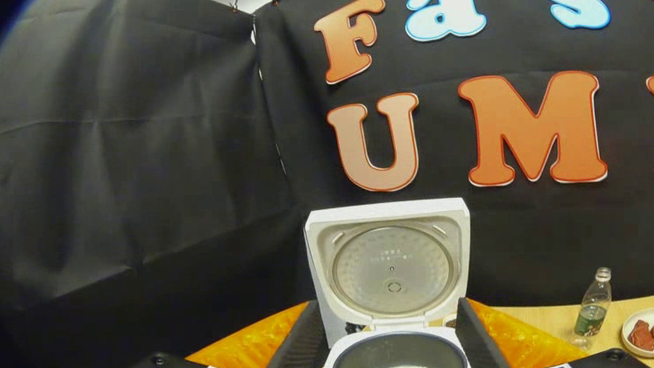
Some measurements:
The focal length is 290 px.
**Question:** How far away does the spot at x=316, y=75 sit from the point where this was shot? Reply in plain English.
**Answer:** Its depth is about 95.0 cm.

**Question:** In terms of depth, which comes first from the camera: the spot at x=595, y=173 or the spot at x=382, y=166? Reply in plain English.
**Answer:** The spot at x=595, y=173 sits closer.

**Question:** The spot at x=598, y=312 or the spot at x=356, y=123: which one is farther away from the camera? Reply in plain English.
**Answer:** The spot at x=356, y=123 is farther.

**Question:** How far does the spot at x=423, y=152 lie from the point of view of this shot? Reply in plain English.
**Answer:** It's about 72.6 cm away.

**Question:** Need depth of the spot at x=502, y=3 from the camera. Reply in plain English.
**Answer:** It's roughly 48.6 cm from the lens.

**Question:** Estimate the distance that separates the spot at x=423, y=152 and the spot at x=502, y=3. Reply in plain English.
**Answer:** Roughly 53.5 cm in a straight line.

